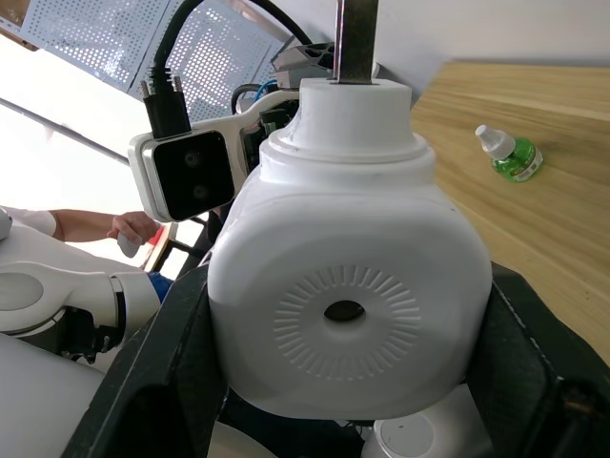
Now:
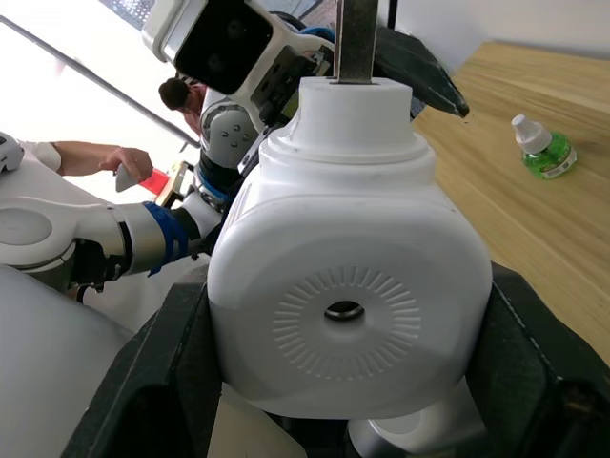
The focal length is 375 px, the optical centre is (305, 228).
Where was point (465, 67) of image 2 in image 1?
[430, 86]
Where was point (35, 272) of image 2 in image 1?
[25, 336]
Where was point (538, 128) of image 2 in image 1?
[501, 135]
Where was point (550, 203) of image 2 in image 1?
[525, 205]
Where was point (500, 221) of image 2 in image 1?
[482, 229]
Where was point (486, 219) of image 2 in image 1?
hidden
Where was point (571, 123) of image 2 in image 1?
[533, 127]
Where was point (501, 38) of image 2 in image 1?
[459, 57]
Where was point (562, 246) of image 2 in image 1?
[543, 245]
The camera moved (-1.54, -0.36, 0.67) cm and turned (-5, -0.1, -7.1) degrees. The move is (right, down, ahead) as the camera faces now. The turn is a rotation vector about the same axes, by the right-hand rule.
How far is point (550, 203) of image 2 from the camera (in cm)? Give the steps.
In image 1: (525, 205)
Lens distortion: small
With the camera's turn undone = (525, 205) rotated by (5, 0.1, 7.1) degrees = (530, 200)
Parallax in x = 530 - 550 = -20 px
Pixels from centre = 530 - 305 = 225 px
Depth = (focal length * move right - pixels from centre * move ahead) / parallax = (375 * (-1.54) - 225 * 0.67) / (-20) = (-577.5 - 150.75) / (-20) = -728.25 / (-20) = 36.4 cm
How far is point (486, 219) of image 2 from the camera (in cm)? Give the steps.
In image 1: hidden, so can't triangulate
Depth: about 42.9 cm
